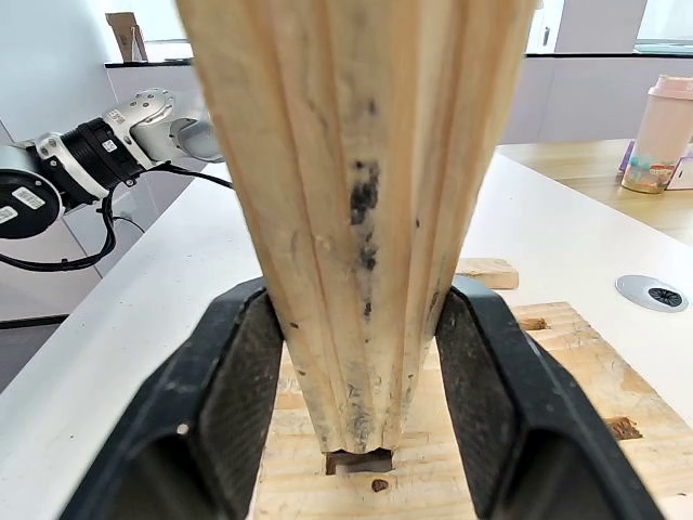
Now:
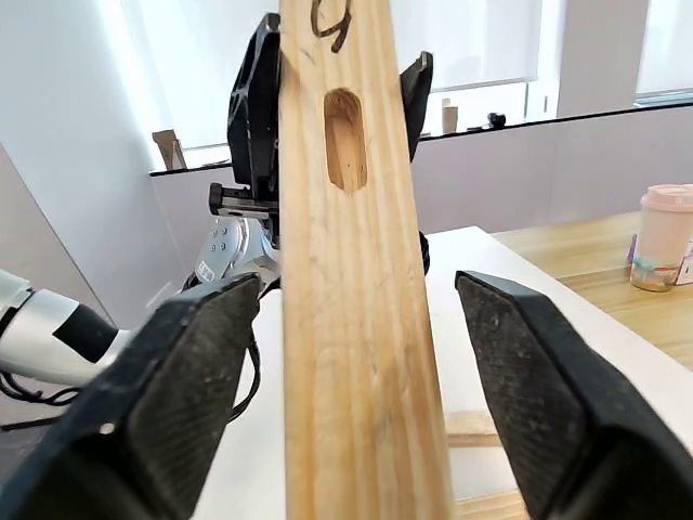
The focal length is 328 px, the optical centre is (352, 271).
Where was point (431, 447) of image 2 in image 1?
moved
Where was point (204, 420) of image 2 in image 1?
on the gripper
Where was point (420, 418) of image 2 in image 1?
moved
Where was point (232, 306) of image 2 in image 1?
on the gripper
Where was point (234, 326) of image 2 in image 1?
on the gripper
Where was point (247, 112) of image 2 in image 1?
moved
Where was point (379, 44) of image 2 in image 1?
out of view
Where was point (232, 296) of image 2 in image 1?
on the gripper
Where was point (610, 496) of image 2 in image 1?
on the gripper
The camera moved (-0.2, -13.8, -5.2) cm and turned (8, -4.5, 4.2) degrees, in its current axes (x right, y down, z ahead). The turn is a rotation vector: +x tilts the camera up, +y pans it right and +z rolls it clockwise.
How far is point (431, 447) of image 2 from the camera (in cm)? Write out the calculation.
In image 1: it moved, so can't triangulate
Depth by eye ≈ 8.2 cm
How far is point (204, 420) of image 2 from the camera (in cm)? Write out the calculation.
In image 1: it moves with the camera, so can't triangulate
Depth by eye ≈ 6.9 cm
